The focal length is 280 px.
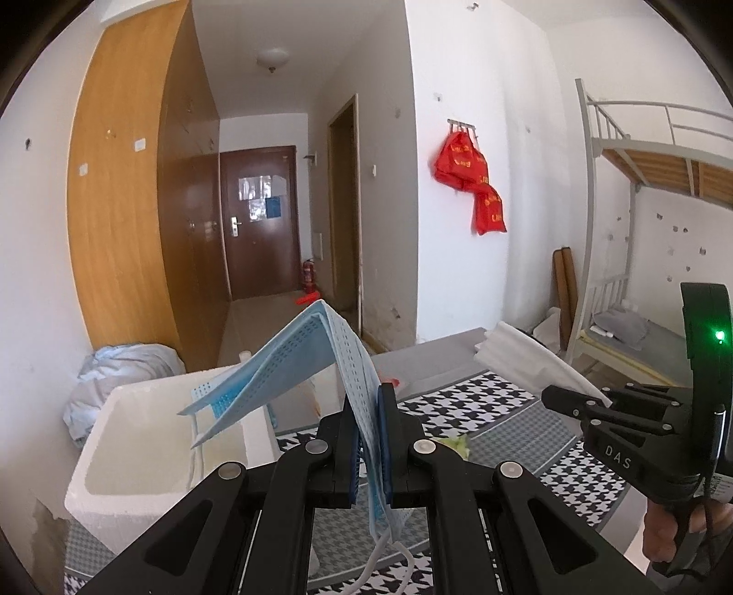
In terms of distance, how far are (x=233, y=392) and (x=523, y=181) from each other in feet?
6.65

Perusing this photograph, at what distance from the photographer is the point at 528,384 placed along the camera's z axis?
19.0cm

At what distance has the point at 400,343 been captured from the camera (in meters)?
1.76

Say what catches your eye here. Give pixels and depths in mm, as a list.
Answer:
- foam box (151,439): 213 mm
- blue mask (293,361): 113 mm

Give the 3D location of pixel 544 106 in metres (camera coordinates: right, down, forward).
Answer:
(1.367, -1.654, 1.393)

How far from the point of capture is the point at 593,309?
4.095 feet

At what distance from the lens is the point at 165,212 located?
1.03 meters

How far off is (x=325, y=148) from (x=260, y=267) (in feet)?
5.78

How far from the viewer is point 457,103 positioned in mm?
1174

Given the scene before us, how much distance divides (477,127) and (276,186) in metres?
2.74

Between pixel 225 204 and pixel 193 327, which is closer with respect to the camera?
pixel 193 327

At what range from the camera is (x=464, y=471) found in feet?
0.22

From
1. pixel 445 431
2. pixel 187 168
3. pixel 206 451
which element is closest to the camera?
pixel 206 451

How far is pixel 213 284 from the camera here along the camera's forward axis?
2.32 m

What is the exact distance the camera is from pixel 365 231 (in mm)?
1962

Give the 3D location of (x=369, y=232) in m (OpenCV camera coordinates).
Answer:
(0.002, -0.604, 1.907)

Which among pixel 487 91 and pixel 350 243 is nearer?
pixel 487 91

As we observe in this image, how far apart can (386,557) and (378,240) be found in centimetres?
176.0
